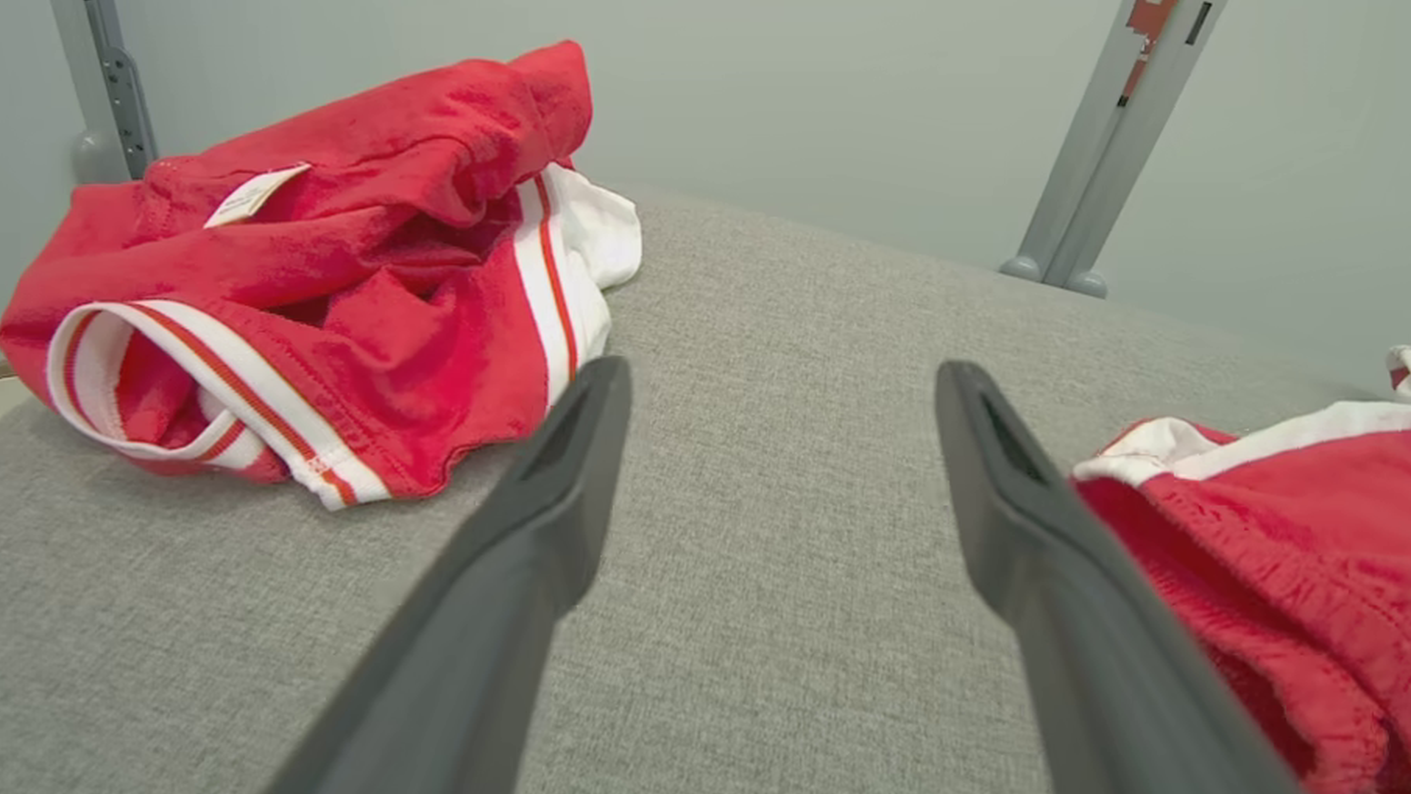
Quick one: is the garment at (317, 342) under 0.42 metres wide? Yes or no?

yes

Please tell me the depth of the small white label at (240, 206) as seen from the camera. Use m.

0.247 metres

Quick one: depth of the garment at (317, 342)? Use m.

0.217 metres

